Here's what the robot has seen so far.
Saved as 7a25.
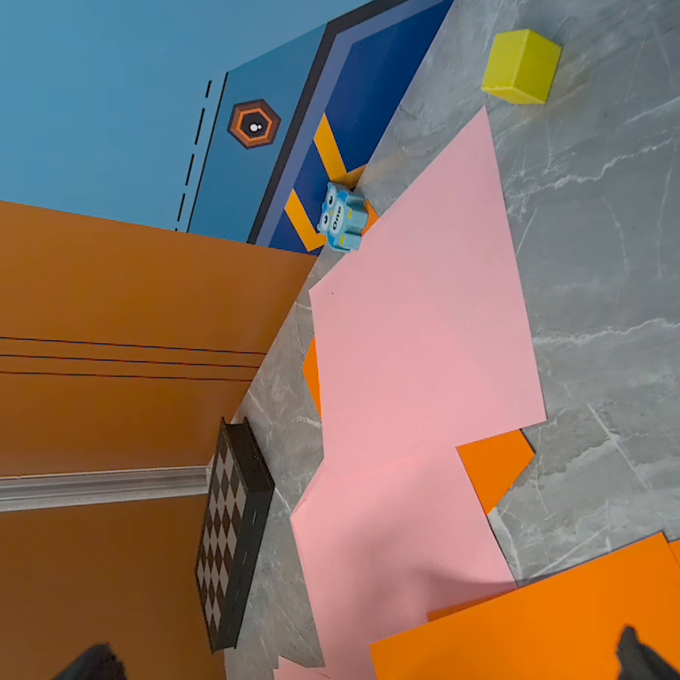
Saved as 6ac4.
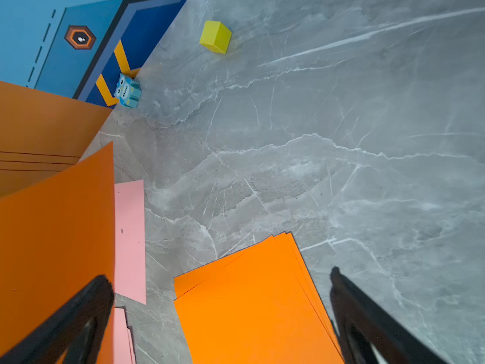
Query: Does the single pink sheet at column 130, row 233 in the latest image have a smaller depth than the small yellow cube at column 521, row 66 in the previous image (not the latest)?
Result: No
